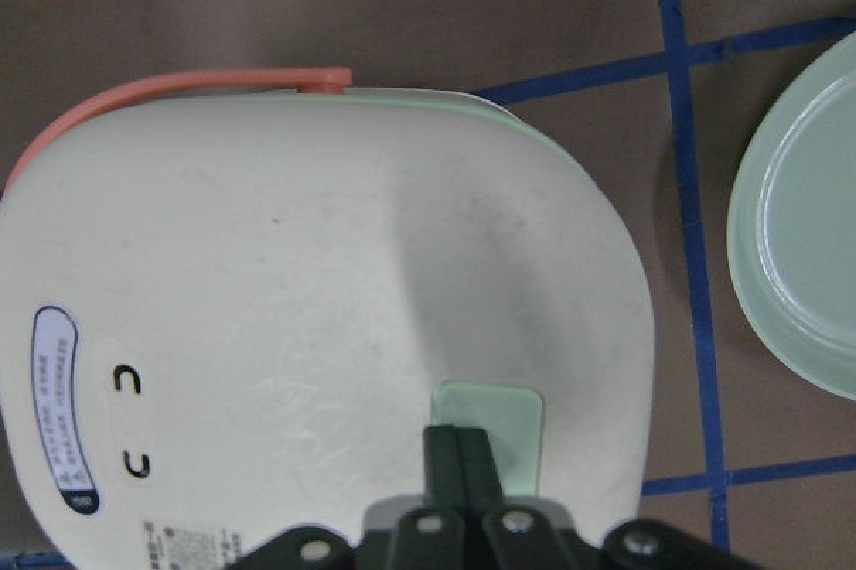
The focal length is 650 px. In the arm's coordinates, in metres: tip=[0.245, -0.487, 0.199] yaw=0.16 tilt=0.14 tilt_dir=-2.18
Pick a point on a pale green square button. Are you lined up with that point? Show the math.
Pale green square button: at (512, 423)
Where the gripper would land: (466, 268)
Error right in the image ~ 0.015 m
Error up in the image ~ 0.010 m (measured in the arm's xy plane; from this camera angle, the point appears below the landing spot)
Image right, in the arm's axes = (cos(yaw), sin(yaw)) = (cos(0.16), sin(0.16)) = (0.987, 0.159)
Image up, in the arm's axes = (-sin(yaw), cos(yaw)) = (-0.159, 0.987)
Move = error right * image right + error up * image up = 0.015 * (0.987, 0.159) + 0.010 * (-0.159, 0.987) = (0.013, 0.012) m
Goal = tip + move = (0.245, -0.487) + (0.013, 0.012) = (0.258, -0.475) m
Distance to move = sqrt(0.013**2 + 0.012**2) = 0.018 m
Lined up (within 0.02 m)? 0.018 < 0.02, so yes
